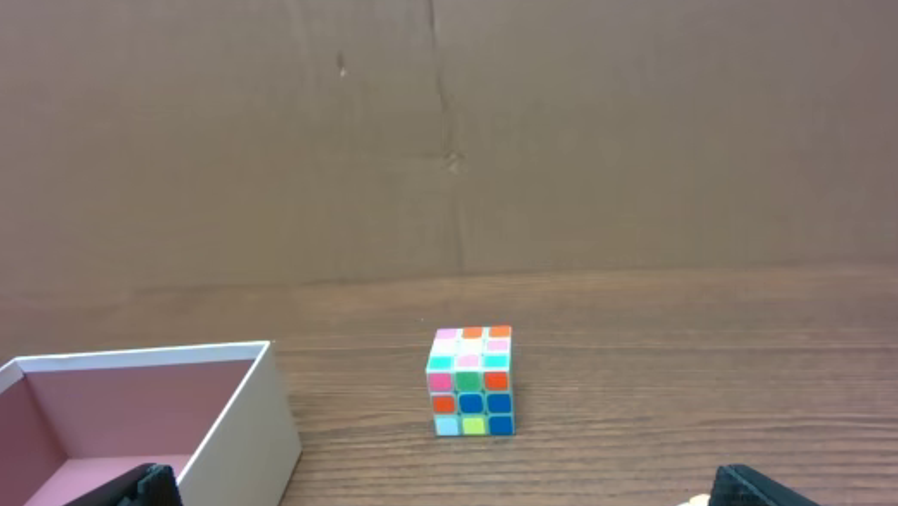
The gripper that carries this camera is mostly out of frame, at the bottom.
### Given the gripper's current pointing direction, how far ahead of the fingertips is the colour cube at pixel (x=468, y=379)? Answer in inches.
9.5 inches

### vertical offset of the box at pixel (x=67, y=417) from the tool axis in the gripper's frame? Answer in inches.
7.0 inches down

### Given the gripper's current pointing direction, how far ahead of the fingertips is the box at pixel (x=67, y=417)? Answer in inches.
9.9 inches

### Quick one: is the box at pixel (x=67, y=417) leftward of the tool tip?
yep

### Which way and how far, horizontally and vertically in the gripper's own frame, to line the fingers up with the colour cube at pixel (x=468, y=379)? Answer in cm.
2.0 centimetres right / 13.4 centimetres down

